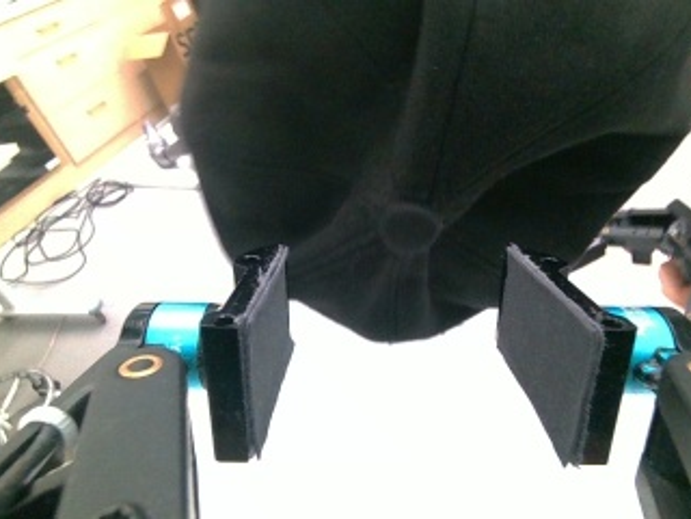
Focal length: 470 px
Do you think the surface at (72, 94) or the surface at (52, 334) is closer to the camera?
the surface at (52, 334)
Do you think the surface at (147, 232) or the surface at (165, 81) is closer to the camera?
the surface at (147, 232)
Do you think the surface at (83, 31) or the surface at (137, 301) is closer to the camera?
the surface at (137, 301)
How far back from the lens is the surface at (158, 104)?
2.97 m
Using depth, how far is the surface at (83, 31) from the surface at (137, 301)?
1.71 m
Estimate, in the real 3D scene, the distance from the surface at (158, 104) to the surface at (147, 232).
1.30 m
